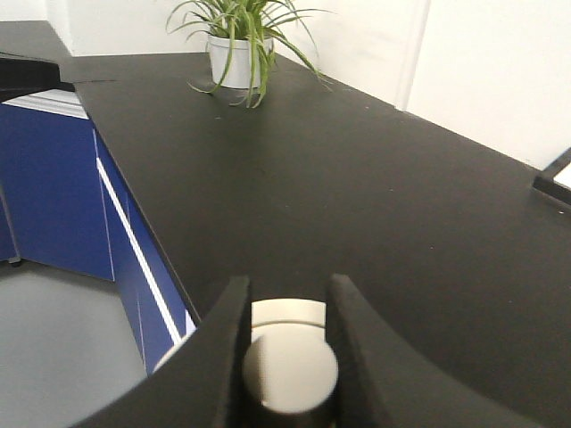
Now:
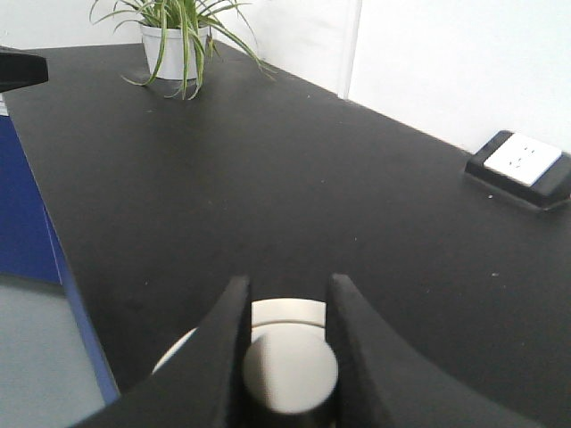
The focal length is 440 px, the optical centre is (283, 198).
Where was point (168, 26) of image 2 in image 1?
[235, 37]
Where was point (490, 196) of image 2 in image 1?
[560, 212]
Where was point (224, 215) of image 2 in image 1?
[300, 218]
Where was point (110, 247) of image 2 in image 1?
[199, 242]
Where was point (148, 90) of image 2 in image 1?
[212, 97]
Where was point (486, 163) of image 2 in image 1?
[556, 179]
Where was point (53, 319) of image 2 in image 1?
[108, 312]
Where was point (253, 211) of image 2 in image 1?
[327, 216]
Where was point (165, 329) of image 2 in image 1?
hidden
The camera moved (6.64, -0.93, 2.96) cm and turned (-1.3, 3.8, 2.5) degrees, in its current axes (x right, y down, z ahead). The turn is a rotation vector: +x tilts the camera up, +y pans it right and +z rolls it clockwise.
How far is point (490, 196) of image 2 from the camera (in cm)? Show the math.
In image 1: (560, 212)
Lens distortion: small
Corrected for the turn = (560, 212) rotated by (1.3, -3.8, -2.5) degrees = (521, 191)
Shift in x = 521 - 490 = 31 px
Pixels from centre = 521 - 283 = 238 px
Depth = (focal length × move right - pixels from centre × move ahead) / shift = (440 × 6.64 - 238 × 2.96) / 31 = (2921.6 - 704.48) / 31 = 2217.12 / 31 = 71.5 cm
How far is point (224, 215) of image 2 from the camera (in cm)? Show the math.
In image 1: (300, 218)
Lens distortion: small
Corrected for the turn = (300, 218) rotated by (1.3, -3.8, -2.5) degrees = (271, 208)
Shift in x = 271 - 224 = 47 px
Pixels from centre = 271 - 283 = -12 px
Depth = (focal length × move right - pixels from centre × move ahead) / shift = (440 × 6.64 - (-12) × 2.96) / 47 = (2921.6 - (-35.52)) / 47 = 2957.12 / 47 = 62.9 cm
